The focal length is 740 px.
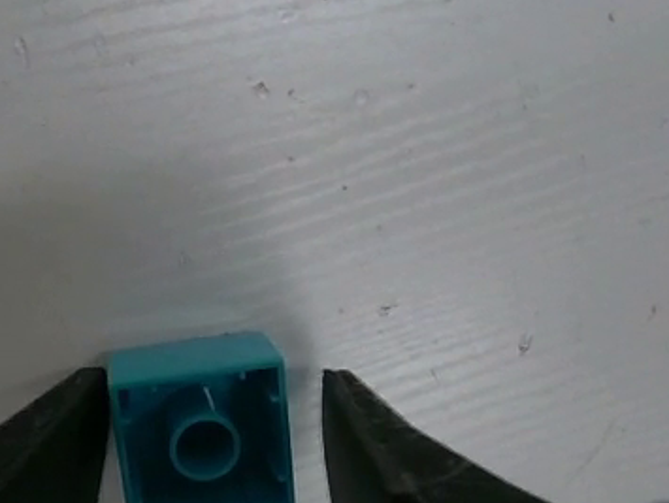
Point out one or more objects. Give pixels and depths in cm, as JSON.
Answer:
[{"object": "small teal brick", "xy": [200, 456], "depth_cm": 13.6}]

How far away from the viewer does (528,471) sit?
7.03 inches

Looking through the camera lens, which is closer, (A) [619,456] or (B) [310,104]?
(B) [310,104]

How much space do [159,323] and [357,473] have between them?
6.2 cm

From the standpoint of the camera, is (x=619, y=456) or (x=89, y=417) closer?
(x=89, y=417)

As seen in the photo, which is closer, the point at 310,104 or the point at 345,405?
the point at 345,405

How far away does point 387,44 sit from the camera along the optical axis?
15.1cm

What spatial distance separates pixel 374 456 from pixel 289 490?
0.05m

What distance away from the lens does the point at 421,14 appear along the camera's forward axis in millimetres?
152

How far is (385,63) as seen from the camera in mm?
152

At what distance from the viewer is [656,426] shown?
18.6 centimetres

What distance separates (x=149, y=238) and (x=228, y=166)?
0.02 meters

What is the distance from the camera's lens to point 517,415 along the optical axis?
0.17m

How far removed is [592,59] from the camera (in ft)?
0.54

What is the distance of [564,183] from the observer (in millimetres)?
168

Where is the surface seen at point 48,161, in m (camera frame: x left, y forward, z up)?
(0.054, 0.136, 0.017)

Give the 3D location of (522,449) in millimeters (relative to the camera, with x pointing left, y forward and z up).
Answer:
(-44, 177, -47)

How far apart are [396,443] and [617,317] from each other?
0.10 metres
